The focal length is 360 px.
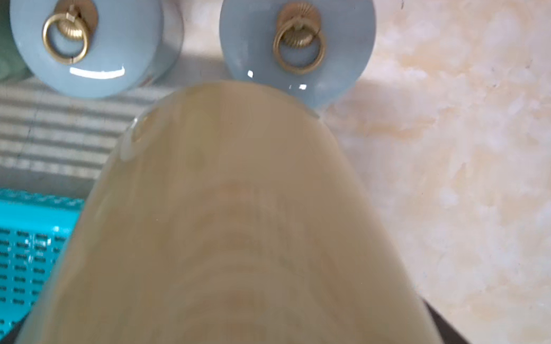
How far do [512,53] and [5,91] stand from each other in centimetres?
38.8

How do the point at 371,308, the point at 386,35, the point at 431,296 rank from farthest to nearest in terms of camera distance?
the point at 431,296 → the point at 386,35 → the point at 371,308

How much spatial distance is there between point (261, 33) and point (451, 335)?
13.6 cm

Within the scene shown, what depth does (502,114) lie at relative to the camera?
0.975 ft

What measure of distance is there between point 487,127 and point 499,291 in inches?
4.91

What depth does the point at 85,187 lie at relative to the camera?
0.879ft

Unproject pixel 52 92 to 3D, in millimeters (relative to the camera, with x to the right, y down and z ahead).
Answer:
(-172, -56, 247)

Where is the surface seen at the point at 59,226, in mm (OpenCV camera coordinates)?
(-106, 25, 166)

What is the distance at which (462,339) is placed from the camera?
0.284 ft

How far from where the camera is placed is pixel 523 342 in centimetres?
34.4

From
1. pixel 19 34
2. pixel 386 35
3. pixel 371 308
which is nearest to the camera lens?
pixel 371 308

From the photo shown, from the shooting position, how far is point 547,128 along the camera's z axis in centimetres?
30.4

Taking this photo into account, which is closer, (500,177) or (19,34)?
(19,34)

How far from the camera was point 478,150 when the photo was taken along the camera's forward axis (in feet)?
0.989

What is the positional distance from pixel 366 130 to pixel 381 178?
0.038 meters

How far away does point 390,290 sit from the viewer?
0.278 feet

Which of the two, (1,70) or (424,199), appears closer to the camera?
(1,70)

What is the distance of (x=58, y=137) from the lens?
0.256m

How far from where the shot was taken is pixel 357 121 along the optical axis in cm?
28.4

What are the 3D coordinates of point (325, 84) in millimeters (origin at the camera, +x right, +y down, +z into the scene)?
(25, -43, 185)

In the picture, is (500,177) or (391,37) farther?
(500,177)

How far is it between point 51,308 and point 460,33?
30.4 centimetres

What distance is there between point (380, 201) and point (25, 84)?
289mm
